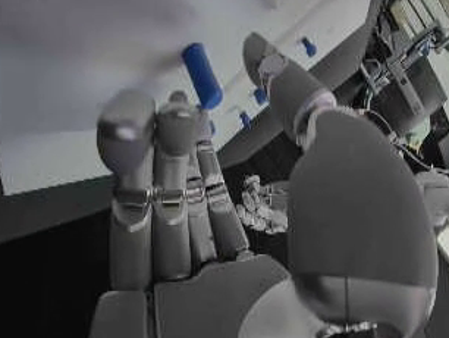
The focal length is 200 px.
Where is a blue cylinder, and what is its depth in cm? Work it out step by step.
Location: (209, 93)
Opposite edges: (190, 45), (214, 106)
Apparent size = √((214 − 190)² + (106 − 45)²) = 66 px
True size ≈ 4.1 cm
Depth = focal length × true size ÷ apparent size = 200 × 4.1 ÷ 66 = 12.4 cm
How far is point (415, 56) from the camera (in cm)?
119.1
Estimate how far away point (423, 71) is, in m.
1.122
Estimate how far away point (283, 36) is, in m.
0.206
